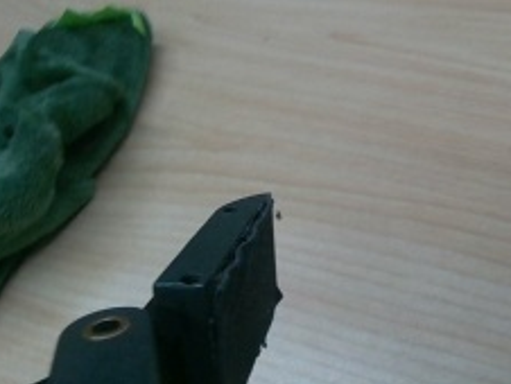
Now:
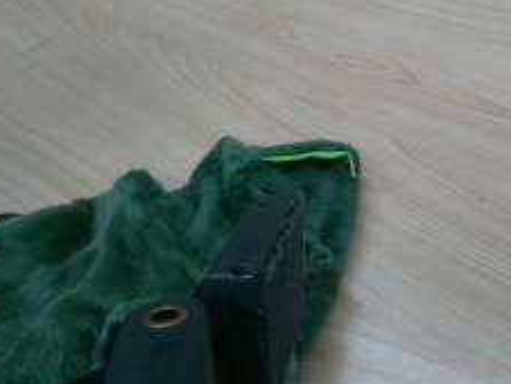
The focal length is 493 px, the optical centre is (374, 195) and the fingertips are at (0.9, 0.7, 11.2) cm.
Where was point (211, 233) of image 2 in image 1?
[10, 105]
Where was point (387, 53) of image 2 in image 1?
out of view
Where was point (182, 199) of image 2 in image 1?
out of view
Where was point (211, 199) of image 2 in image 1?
[11, 81]
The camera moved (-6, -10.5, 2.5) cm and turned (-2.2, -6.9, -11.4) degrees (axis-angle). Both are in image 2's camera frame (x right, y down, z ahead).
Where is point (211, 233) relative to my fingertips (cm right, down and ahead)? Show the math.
Same point in image 1: (10, 105)
Lens distortion: small
Without the rotation = (10, 105) rotated by (2.2, 6.9, 11.4) degrees = (116, 32)
Parallax in y = 32 - 233 = -201 px
Pixels from centre = 32 - 195 = -163 px
Depth = (focal length × move down - pixels from centre × move ahead) / parallax = (493 × (-10.5) - (-163) × 2.5) / (-201) = (-5176.5 - (-407.5)) / (-201) = -4769 / (-201) = 23.7 cm
Right of the camera = (x - centre x) × depth / focal length = (211 - 374) × 23.7 / 493 = -7.8 cm
Down from the camera = (y - centre y) × depth / focal length = (233 - 195) × 23.7 / 493 = 1.8 cm
From the fingertips = (right, down, depth) - fingertips = (-7.8, 1.8, 23.7) - (0.9, 0.7, 11.2) = (-8.7, 1.1, 12.5) cm
Would closing now pinch that exact spot? no
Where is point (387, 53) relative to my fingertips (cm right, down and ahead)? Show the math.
Same point in image 1: out of view, so can't triangulate
Depth by eye ≈ 32.3 cm
Right of the camera = (x - centre x) × depth / focal length = (387 - 374) × 32.3 / 493 = 0.9 cm
Down from the camera = (y - centre y) × depth / focal length = (53 - 195) × 32.3 / 493 = -9.3 cm
From the fingertips = (right, down, depth) - fingertips = (0.9, -9.3, 32.3) - (0.9, 0.7, 11.2) = (0.0, -10.0, 21.1) cm
Would closing now pinch that exact spot? no
